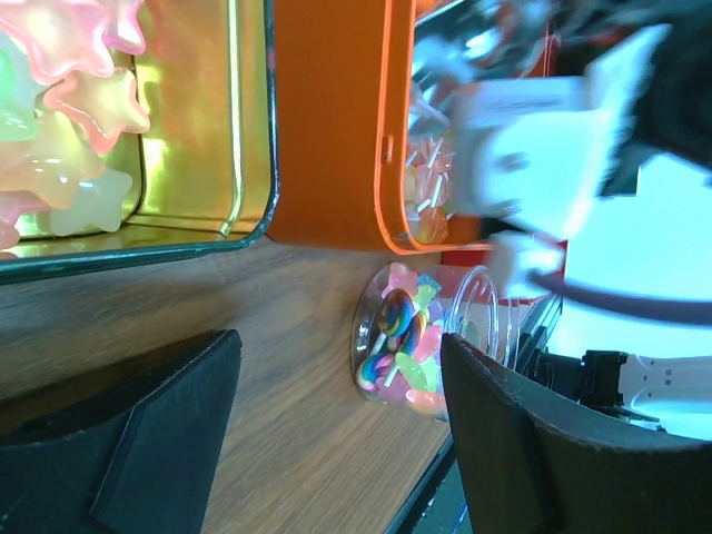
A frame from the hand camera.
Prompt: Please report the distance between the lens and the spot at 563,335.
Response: 0.865 m.

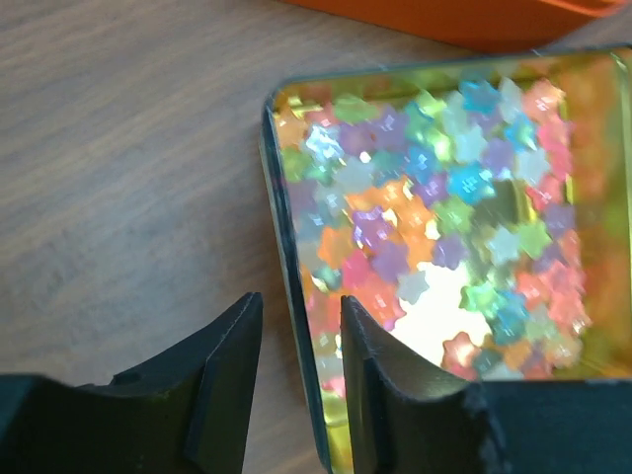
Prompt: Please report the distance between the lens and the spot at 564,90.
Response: 0.203 m.

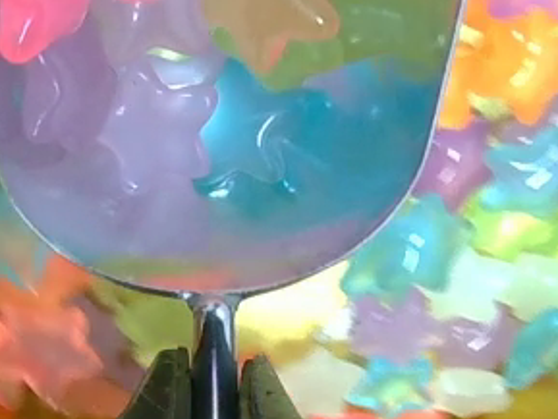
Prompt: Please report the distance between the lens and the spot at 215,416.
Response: 0.117 m.

